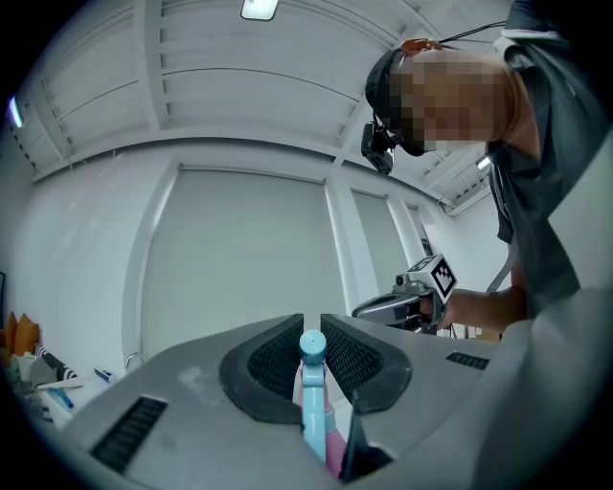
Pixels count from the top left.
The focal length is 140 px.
closest to cam between the blue nozzle near (312, 345) and the point at (303, 181)? Answer: the blue nozzle near (312, 345)
Depth reading at the point at (353, 226)? Answer: 1201 mm
Estimate the camera's range to the point at (223, 313). Answer: 791 mm
In this photo, does the point at (340, 304) lie less than 3000 mm from the point the shot was taken from? Answer: yes
